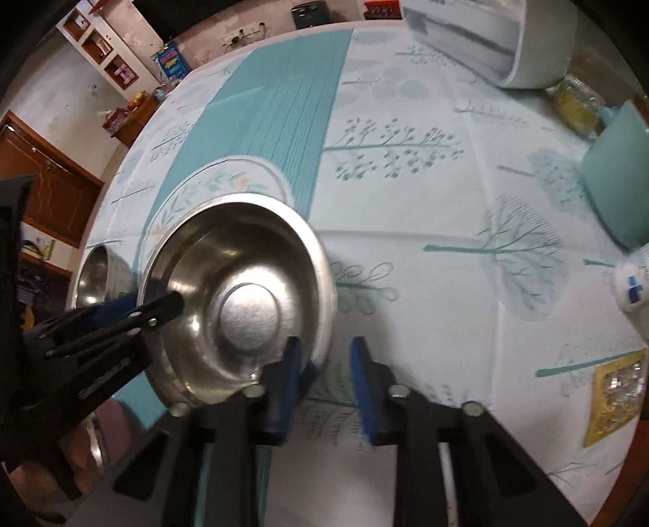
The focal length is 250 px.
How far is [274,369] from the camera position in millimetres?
95

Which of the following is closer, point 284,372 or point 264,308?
point 284,372

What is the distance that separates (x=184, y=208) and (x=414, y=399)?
0.916 feet

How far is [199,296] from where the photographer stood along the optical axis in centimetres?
17.5

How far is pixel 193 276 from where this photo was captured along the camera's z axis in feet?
0.565

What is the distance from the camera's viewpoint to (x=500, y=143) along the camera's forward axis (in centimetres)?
16.8

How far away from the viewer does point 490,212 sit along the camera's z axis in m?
0.156

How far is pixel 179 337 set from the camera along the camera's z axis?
0.160 meters

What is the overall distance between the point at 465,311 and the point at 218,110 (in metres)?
0.412

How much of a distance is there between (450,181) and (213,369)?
9.19 inches

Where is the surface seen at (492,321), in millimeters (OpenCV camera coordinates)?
(111, 28, 138)

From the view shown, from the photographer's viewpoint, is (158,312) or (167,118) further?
(167,118)

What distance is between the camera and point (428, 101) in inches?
7.89

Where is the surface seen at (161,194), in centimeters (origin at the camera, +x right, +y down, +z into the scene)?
(-21.8, -11.3, 26.3)

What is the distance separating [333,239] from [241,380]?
0.401ft

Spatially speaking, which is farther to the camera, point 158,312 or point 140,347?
point 158,312

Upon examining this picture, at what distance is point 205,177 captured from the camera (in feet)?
0.800
